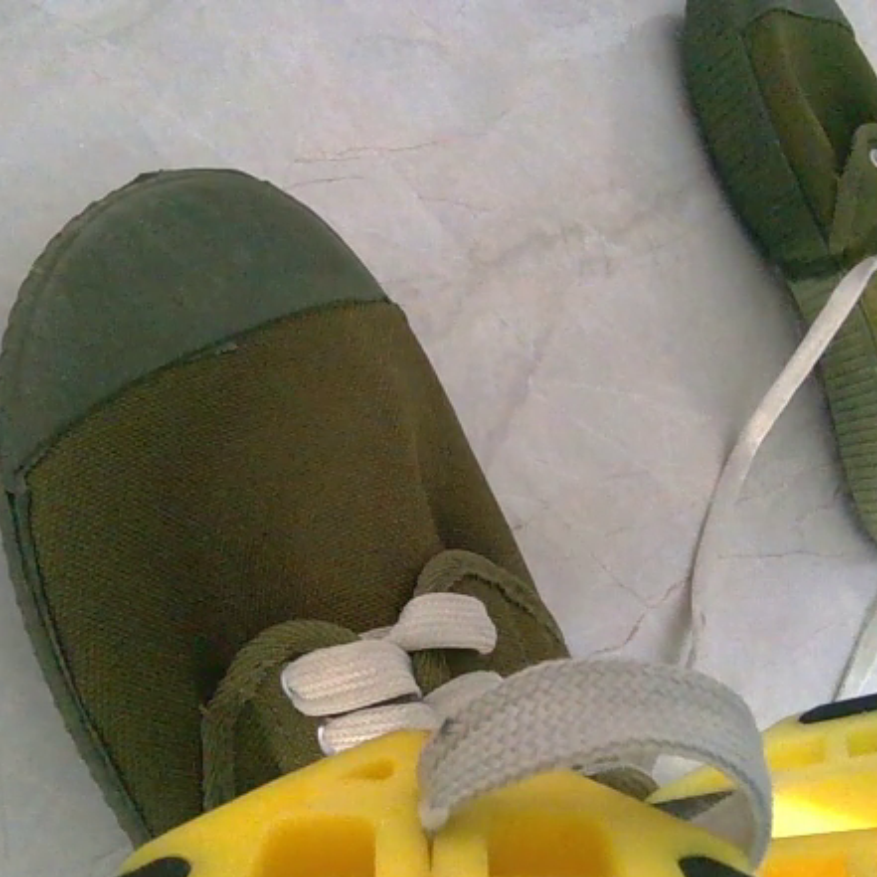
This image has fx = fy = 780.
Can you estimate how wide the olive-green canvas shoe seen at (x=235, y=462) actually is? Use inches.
roughly 3.6 inches

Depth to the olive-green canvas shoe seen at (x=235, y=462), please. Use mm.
About 143 millimeters.

